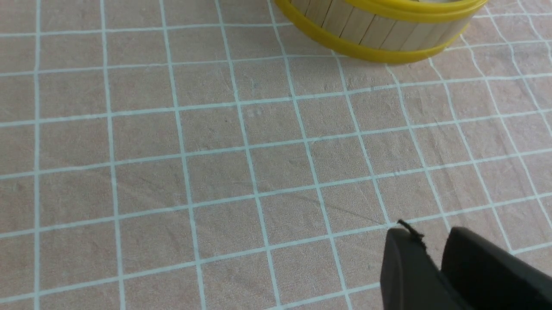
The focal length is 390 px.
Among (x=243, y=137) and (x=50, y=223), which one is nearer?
(x=50, y=223)

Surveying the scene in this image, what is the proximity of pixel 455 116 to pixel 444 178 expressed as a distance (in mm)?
68

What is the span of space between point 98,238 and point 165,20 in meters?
0.193

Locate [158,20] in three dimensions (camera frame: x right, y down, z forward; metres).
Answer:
(-0.104, -0.121, 0.338)

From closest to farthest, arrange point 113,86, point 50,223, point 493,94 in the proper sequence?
1. point 50,223
2. point 113,86
3. point 493,94

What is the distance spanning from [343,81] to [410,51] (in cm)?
6.8

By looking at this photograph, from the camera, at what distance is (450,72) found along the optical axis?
1.290ft

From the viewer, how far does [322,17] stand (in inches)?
13.19

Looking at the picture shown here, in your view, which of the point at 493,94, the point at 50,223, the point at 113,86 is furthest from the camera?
the point at 493,94

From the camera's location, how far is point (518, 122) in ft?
1.263

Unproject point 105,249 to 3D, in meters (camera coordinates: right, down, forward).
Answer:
(-0.113, 0.059, 0.256)

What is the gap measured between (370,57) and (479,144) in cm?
13.0

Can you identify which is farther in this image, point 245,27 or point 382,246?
point 245,27

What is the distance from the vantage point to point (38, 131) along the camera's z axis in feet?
0.913

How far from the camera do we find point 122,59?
0.315 metres

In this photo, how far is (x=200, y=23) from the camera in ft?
1.133

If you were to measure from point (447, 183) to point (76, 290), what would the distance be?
0.294m

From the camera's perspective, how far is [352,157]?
0.323 metres

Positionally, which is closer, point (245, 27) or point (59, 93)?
point (59, 93)

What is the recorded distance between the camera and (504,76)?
408 millimetres

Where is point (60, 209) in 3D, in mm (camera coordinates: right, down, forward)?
(-146, 33, 261)

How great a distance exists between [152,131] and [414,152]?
0.221 meters

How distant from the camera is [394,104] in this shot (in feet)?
1.177
